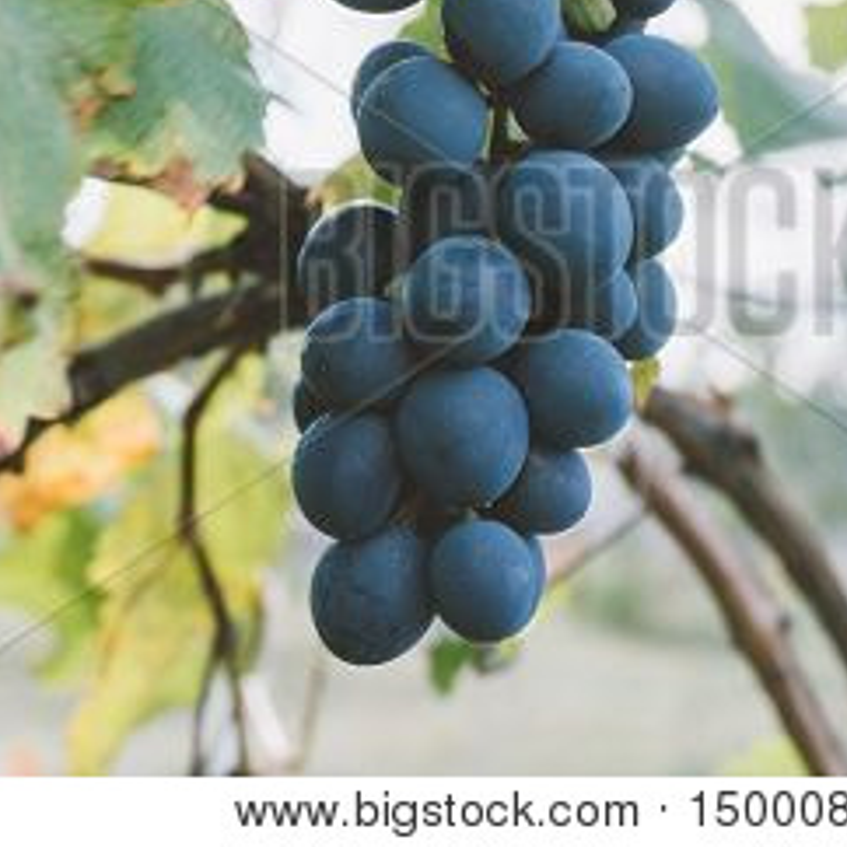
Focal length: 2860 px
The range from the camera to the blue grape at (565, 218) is forty-seven centimetres.
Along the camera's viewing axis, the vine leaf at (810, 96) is seventy centimetres out.
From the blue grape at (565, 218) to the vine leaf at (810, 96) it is twenty-four centimetres.
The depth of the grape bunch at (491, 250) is forty-seven centimetres.
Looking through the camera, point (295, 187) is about fifty-five centimetres away.
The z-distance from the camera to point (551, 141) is forty-seven centimetres.
